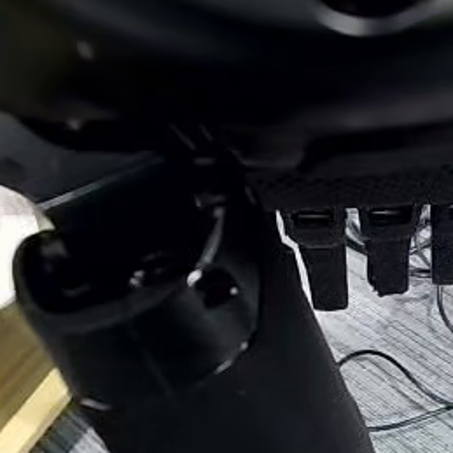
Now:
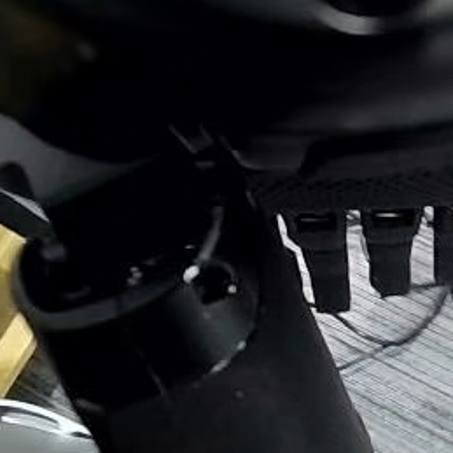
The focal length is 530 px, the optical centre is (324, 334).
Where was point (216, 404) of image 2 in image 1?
on the gripper
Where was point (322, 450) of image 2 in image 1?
on the gripper
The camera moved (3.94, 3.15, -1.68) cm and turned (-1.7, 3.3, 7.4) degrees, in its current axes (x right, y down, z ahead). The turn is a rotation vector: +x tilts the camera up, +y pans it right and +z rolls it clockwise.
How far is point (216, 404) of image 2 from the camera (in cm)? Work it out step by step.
In image 1: it moves with the camera, so can't triangulate
Estimated depth ≈ 6.9 cm
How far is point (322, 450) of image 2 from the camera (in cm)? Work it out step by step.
In image 1: it moves with the camera, so can't triangulate
Estimated depth ≈ 8.1 cm
